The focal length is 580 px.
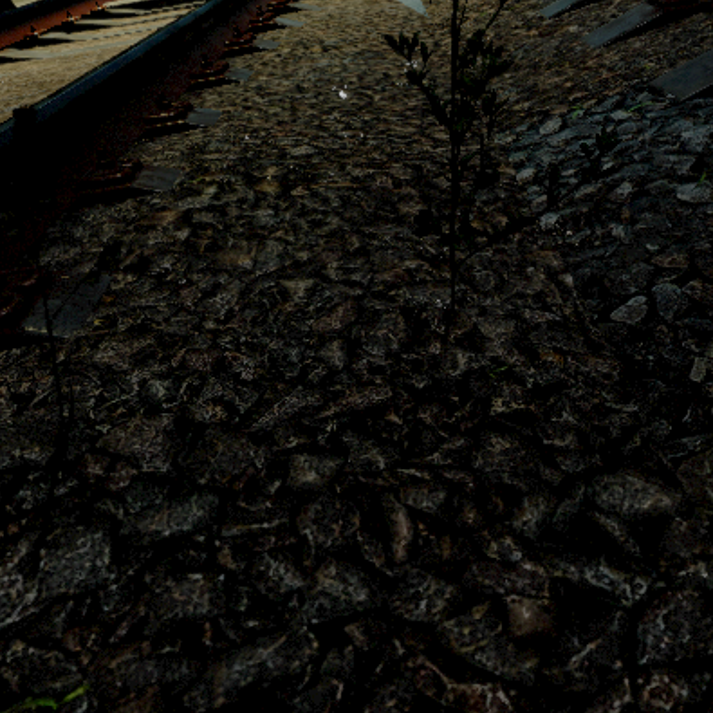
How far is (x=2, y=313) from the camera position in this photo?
111 centimetres

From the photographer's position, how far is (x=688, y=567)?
61cm

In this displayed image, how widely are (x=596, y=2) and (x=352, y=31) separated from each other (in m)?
1.41

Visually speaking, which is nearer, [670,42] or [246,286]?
[246,286]

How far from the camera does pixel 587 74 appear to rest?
206 cm

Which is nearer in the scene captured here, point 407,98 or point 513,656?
point 513,656

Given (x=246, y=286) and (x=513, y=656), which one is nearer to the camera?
(x=513, y=656)

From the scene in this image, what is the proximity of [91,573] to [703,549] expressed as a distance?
72cm

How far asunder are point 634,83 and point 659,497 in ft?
5.36

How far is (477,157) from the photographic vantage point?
1761 mm

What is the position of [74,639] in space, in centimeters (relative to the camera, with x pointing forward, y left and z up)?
(62, 29, -30)

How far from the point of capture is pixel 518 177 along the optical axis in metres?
1.62

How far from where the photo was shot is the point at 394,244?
132 cm

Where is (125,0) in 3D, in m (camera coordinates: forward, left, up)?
(6.83, 2.31, 3.63)

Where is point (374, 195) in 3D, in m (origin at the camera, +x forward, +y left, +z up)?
(1.55, -0.06, 0.41)

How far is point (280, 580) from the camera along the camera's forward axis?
0.66m

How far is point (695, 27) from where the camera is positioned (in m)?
2.05

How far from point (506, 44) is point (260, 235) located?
201cm

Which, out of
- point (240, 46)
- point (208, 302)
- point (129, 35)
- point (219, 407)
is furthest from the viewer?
point (129, 35)

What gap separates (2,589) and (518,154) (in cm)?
167

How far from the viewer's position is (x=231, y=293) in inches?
46.6

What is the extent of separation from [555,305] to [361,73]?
1.98 metres

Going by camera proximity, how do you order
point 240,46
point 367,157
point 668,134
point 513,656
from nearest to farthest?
point 513,656
point 668,134
point 367,157
point 240,46
